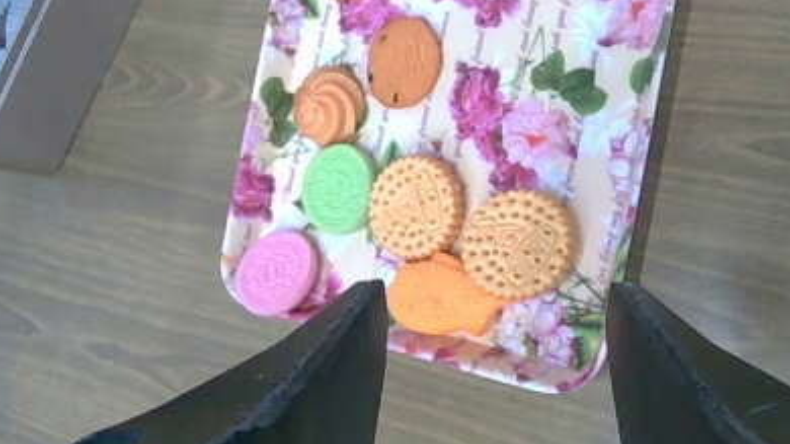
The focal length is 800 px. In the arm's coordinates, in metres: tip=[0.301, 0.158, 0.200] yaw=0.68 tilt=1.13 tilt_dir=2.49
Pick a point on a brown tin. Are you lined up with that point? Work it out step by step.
Brown tin: pixel (82, 25)
Going straight down, the gripper lands at: (708, 333)
Error right in the image ≈ -0.356 m
Error up in the image ≈ 0.191 m
Image right, in the arm's axes = (cos(yaw), sin(yaw)) = (cos(0.68), sin(0.68)) = (0.778, 0.629)
Image up, in the arm's axes = (-sin(yaw), cos(yaw)) = (-0.629, 0.778)
Move = error right × image right + error up × image up = -0.356 × (0.778, 0.629) + 0.191 × (-0.629, 0.778) = (-0.397, -0.075) m
New position = tip + move = (0.301, 0.158) + (-0.397, -0.075) = (-0.096, 0.083) m
Distance to move = √((-0.397)² + (-0.075)²) = 0.404 m
Lined up (within 0.02 m)? 0.404 ≥ 0.02, so no
